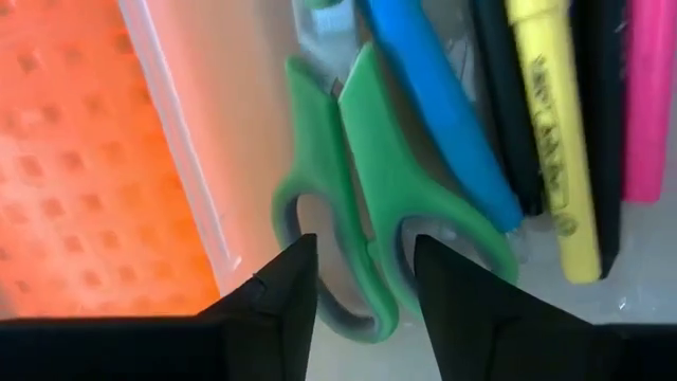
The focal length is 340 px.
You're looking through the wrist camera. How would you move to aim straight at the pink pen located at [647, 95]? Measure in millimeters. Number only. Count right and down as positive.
65, -49
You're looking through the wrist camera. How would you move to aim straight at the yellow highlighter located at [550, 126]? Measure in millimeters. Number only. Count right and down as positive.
41, -42
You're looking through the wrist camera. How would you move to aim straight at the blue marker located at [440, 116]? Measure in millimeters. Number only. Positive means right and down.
15, -44
